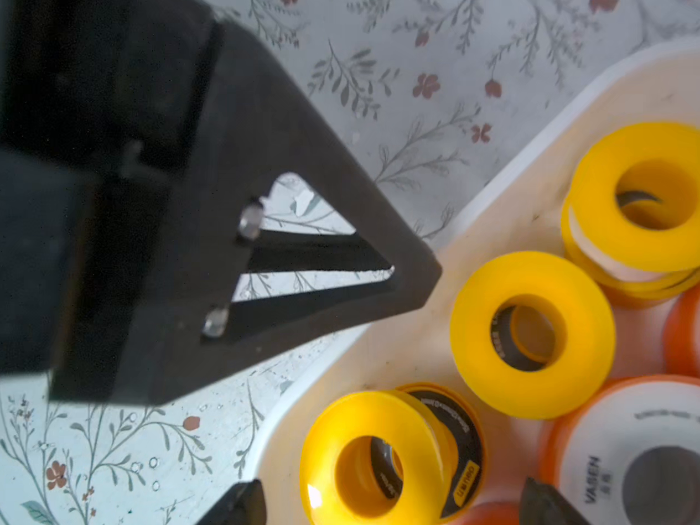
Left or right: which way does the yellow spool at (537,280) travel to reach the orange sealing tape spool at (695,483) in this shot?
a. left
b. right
b
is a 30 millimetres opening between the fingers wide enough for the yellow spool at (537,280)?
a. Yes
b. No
b
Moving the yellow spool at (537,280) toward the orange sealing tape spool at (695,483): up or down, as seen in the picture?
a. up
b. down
b
